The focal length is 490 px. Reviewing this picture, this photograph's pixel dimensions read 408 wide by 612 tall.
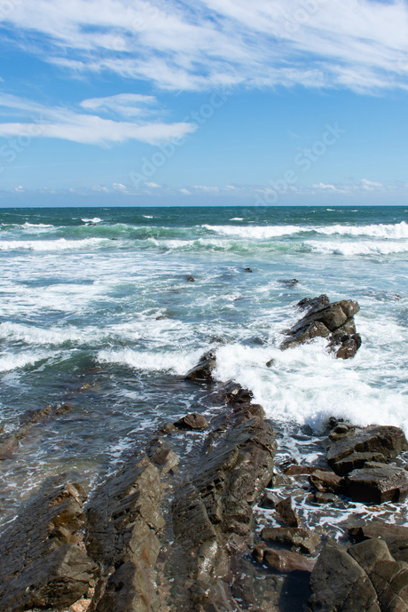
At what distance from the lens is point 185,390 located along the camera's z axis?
10718mm

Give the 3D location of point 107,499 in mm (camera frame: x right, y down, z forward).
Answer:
(-1242, 2508, 6320)

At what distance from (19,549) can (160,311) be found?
11749 mm

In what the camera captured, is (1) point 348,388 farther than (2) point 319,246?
No

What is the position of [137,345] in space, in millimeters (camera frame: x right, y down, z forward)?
(-1775, 1085, 13265)

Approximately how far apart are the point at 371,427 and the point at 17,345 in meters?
9.61

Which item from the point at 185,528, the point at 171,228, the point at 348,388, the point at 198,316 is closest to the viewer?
the point at 185,528

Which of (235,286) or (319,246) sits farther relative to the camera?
(319,246)

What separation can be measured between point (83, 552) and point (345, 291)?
55.9 ft

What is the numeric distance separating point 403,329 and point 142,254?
73.7ft

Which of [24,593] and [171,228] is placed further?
[171,228]

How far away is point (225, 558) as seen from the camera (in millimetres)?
5446

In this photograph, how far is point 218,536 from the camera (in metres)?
5.72

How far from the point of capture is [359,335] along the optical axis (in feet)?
42.8

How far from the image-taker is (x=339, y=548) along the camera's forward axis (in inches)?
193

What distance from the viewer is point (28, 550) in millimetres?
5378

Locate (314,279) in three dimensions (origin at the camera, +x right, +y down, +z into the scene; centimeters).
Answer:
(541, -130, 2365)

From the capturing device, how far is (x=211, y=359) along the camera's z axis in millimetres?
11840

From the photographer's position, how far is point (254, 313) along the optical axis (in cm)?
1653

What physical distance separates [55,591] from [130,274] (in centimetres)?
2135

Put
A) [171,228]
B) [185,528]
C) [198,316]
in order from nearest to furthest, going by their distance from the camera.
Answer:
[185,528] < [198,316] < [171,228]

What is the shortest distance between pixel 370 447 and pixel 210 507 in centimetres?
294

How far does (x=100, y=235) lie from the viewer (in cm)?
4655
